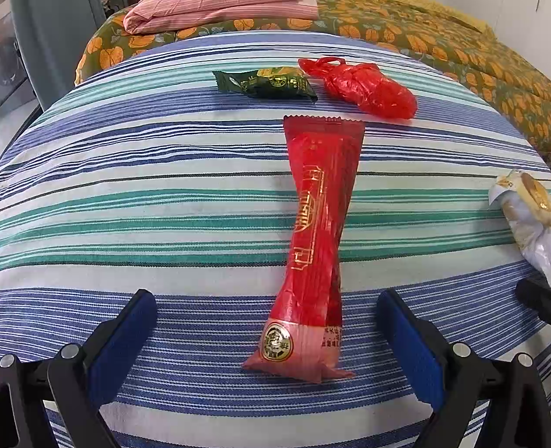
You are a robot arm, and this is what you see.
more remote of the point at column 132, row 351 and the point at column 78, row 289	the point at column 78, row 289
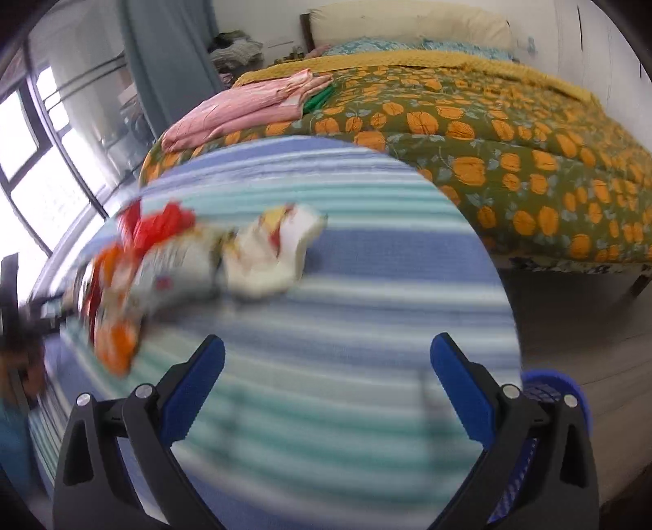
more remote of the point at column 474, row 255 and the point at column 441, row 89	the point at column 441, row 89
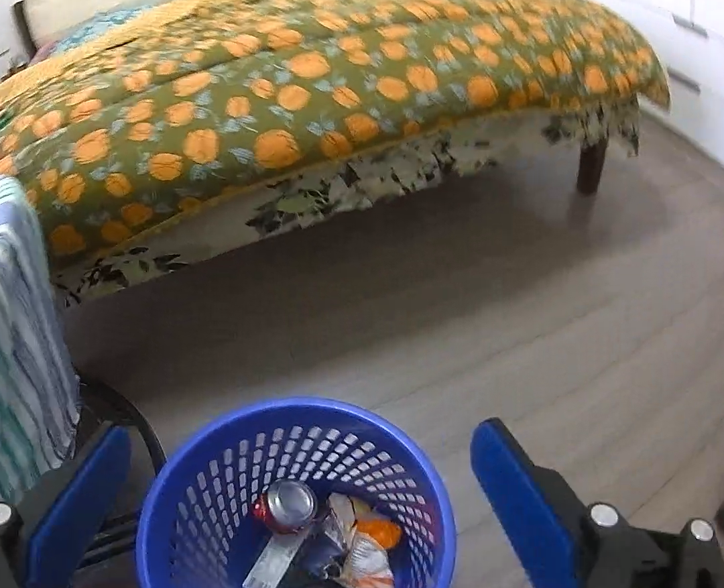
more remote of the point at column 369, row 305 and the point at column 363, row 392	the point at column 369, row 305
